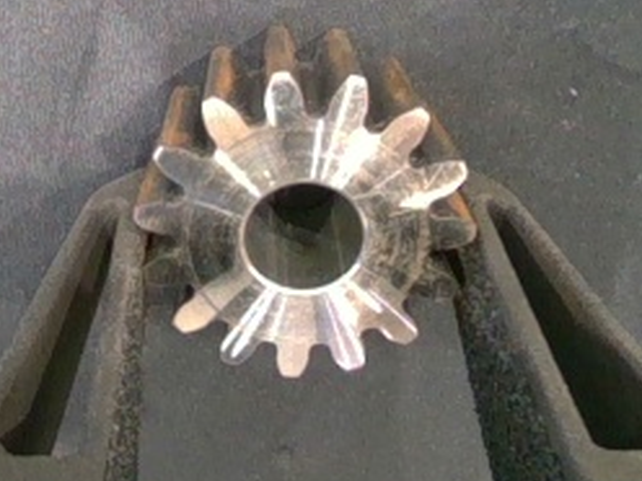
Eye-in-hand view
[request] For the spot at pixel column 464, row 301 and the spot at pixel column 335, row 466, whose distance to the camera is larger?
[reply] The spot at pixel column 335, row 466.
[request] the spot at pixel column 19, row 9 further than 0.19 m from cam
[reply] No.
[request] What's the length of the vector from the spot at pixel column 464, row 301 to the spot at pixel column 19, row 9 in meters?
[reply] ~0.072 m.
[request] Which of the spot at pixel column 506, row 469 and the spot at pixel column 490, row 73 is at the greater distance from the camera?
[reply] The spot at pixel column 490, row 73.
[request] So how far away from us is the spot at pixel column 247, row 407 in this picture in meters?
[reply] ~0.146 m.
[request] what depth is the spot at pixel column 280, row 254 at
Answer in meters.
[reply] ~0.106 m.
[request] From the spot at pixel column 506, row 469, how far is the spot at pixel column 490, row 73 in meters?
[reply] ~0.055 m.
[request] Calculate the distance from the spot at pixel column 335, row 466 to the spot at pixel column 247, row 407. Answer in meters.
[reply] ~0.021 m.
